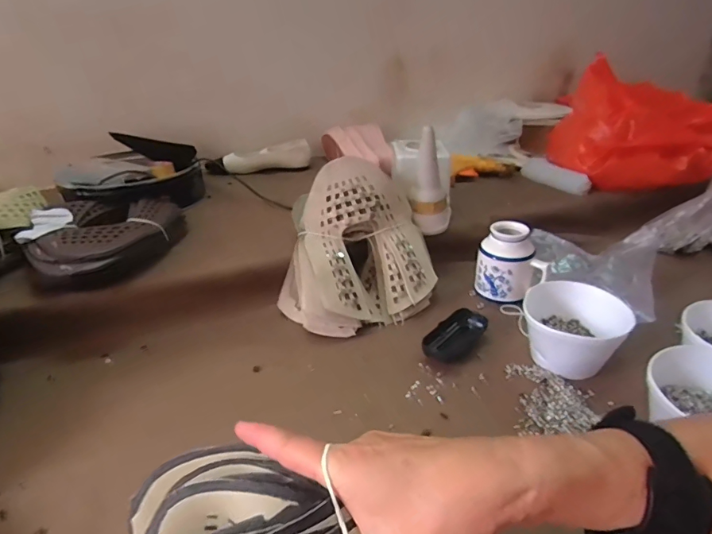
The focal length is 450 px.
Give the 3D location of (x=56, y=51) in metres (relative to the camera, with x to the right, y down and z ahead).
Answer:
(-0.607, -0.439, 0.949)

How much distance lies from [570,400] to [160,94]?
102.2cm

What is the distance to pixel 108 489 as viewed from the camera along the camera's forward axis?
46.1 centimetres

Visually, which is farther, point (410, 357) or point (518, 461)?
point (410, 357)

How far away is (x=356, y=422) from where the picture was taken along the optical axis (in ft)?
1.689

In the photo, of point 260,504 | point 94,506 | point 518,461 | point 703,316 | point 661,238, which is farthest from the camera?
point 661,238

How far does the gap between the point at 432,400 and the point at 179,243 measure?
19.35 inches

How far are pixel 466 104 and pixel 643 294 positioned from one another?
29.37 inches

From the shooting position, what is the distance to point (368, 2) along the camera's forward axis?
112.7cm

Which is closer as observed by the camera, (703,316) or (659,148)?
(703,316)

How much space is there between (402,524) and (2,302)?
0.652 m

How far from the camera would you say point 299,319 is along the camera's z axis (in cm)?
67.8

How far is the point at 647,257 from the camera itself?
768 mm

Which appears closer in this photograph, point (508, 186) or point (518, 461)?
point (518, 461)

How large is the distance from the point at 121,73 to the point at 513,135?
942mm

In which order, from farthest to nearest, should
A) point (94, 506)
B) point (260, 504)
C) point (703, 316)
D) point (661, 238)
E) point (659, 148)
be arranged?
point (659, 148) → point (661, 238) → point (703, 316) → point (94, 506) → point (260, 504)

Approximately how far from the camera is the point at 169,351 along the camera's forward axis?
0.635 meters

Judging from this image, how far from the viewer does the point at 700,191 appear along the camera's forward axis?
0.788 meters

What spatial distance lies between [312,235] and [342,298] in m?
0.113

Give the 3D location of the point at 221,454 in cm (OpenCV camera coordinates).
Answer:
(-8.8, 12.3, 29.5)

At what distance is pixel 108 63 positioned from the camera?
0.980 m

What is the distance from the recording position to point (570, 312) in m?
0.614

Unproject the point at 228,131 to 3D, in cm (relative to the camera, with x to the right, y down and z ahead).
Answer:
(-31.0, -33.1, 111.4)
